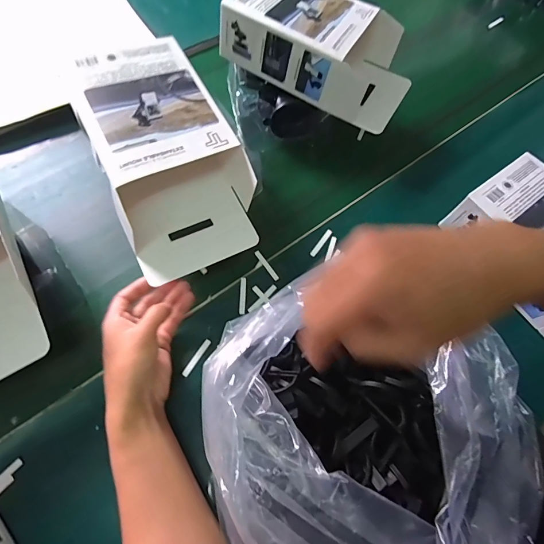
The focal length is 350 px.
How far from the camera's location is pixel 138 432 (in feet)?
1.005

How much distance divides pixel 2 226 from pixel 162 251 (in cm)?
14.1

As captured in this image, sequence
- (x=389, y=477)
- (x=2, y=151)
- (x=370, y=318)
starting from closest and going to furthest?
1. (x=370, y=318)
2. (x=389, y=477)
3. (x=2, y=151)

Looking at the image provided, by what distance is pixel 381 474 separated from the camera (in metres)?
0.298

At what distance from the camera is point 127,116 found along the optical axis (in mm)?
358

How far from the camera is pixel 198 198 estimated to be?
1.323ft

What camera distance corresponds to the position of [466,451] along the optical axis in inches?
10.10

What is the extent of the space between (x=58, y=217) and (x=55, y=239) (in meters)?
0.034

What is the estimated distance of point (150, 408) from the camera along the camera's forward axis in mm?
323

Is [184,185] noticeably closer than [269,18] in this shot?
Yes

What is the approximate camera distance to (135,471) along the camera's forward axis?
0.293 meters

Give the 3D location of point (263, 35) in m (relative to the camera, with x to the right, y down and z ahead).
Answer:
(-0.011, -0.303, 0.454)

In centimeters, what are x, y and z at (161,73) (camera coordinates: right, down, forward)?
(-12.2, -21.9, 38.9)

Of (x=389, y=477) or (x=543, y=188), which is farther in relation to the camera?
(x=543, y=188)

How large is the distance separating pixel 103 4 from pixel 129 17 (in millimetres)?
74

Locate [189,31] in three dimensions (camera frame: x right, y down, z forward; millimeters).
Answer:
(-152, -441, 647)

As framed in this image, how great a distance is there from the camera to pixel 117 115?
0.356 meters

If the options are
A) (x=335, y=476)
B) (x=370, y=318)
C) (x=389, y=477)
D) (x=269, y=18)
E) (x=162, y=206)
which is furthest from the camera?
(x=269, y=18)

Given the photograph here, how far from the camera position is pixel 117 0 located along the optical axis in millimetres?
638

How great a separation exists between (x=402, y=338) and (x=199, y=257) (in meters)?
0.265

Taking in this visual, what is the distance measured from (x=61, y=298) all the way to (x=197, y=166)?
0.218m

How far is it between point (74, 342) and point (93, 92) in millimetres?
266

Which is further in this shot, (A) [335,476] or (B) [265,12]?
(B) [265,12]
